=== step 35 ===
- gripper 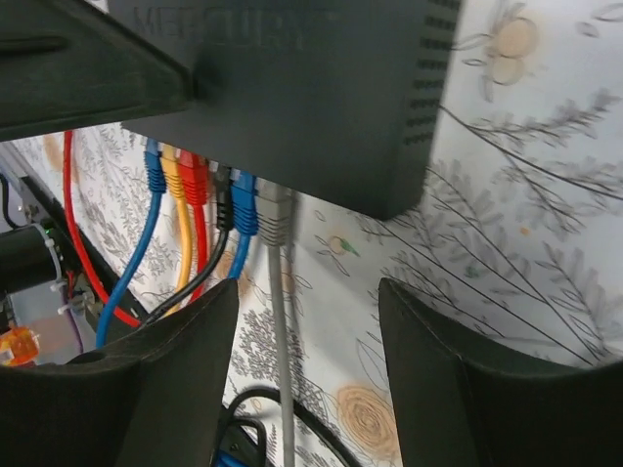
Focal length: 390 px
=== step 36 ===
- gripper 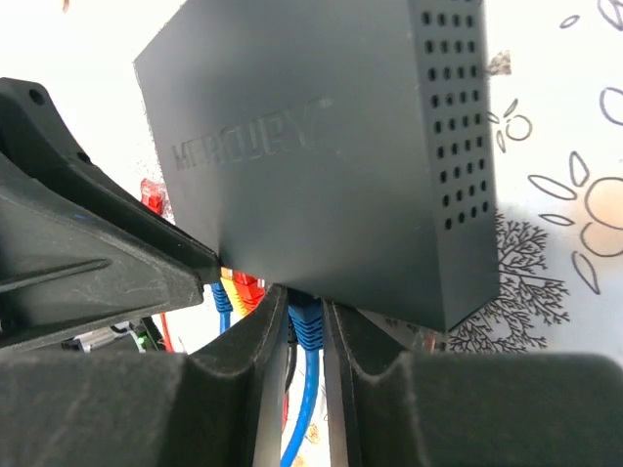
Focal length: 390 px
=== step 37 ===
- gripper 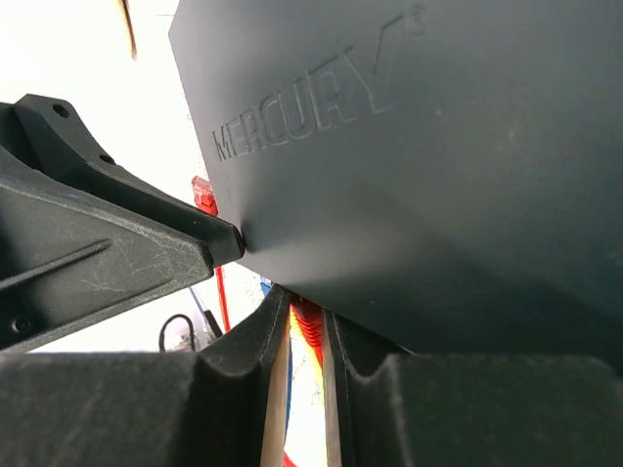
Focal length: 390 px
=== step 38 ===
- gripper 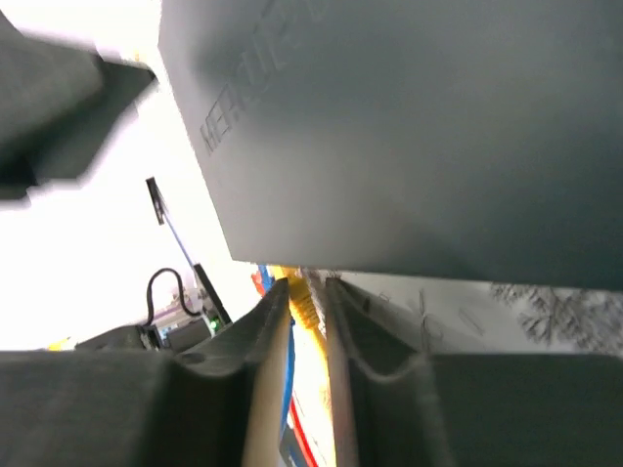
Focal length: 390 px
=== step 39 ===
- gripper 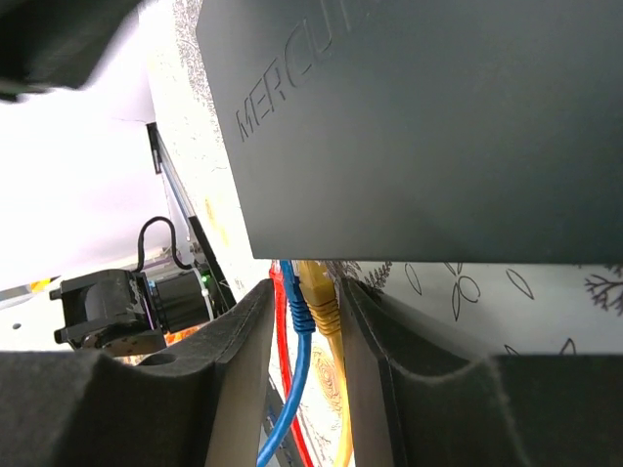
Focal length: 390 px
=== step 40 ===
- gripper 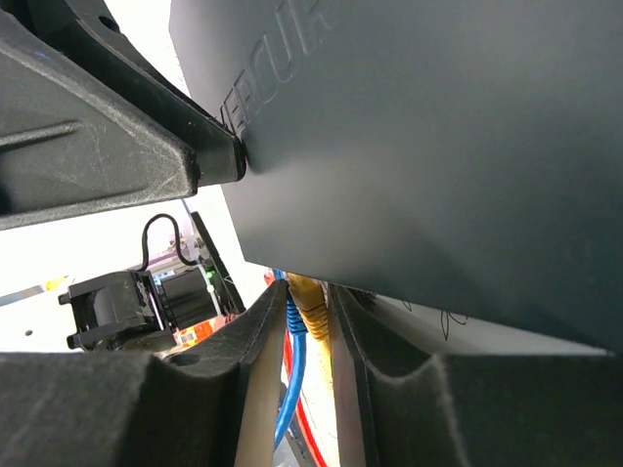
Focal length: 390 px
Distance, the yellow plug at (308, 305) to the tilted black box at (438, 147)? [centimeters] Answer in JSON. {"result_cm": 9.8}
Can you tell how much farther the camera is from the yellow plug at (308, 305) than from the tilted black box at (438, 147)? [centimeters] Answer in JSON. {"result_cm": 8.9}
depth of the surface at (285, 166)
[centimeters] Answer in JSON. {"result_cm": 9.5}
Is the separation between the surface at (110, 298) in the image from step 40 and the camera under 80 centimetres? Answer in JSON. {"result": true}
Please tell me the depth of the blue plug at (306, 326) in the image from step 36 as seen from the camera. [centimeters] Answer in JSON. {"result_cm": 14.2}
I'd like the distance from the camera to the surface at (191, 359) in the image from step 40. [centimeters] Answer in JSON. {"result_cm": 7.2}
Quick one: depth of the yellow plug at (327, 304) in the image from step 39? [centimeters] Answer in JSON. {"result_cm": 15.3}
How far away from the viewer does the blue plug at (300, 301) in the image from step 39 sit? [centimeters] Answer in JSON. {"result_cm": 16.1}
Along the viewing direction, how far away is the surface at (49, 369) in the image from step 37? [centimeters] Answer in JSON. {"result_cm": 3.3}
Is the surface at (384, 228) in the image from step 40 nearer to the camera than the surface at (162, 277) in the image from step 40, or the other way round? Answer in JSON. {"result": "surface at (384, 228) in the image from step 40"}
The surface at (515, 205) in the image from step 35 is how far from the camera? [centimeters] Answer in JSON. {"result_cm": 11.3}
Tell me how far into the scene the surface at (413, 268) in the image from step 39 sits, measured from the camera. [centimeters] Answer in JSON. {"result_cm": 11.4}
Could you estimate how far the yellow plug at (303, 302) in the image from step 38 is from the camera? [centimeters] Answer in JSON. {"result_cm": 15.3}
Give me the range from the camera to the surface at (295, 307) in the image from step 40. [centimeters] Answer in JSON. {"result_cm": 14.2}
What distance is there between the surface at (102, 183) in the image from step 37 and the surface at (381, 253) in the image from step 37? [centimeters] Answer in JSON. {"result_cm": 12.8}
